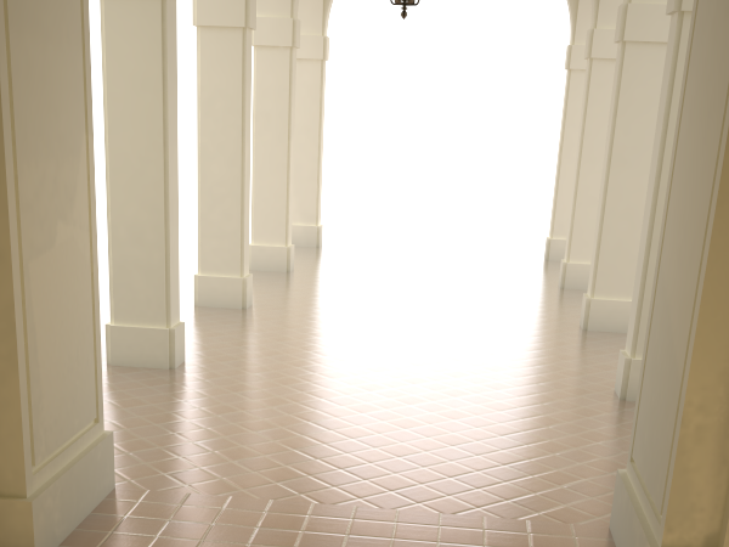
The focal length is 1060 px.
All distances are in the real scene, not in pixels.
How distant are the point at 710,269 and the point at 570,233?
1296 centimetres

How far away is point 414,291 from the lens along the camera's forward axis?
56.8 feet

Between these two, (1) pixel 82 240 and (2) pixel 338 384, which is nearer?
(1) pixel 82 240

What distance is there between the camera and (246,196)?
49.0 ft

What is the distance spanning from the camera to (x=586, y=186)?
1816 centimetres

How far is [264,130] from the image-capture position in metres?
18.5

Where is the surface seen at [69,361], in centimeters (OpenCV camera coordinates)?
(-185, 54, 669)

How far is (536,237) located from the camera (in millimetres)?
26590

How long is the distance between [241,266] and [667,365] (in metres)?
9.51

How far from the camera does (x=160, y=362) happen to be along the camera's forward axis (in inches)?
441

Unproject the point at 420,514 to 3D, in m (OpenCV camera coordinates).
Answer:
(0.40, 1.64, 7.23)

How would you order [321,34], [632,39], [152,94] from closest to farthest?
1. [152,94]
2. [632,39]
3. [321,34]

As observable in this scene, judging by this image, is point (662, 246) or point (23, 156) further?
point (662, 246)

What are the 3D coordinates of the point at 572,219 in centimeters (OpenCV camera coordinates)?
(343, -84, 1827)

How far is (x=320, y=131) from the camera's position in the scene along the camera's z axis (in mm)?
22316

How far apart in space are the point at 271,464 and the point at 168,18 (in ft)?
15.8

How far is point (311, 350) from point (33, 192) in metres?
6.60

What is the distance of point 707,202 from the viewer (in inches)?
222

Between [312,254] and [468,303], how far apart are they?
566 cm

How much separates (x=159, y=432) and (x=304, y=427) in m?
1.26

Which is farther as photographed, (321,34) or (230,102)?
(321,34)

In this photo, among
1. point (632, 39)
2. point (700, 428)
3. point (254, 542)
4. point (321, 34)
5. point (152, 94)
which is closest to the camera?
point (700, 428)

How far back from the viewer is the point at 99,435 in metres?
7.26
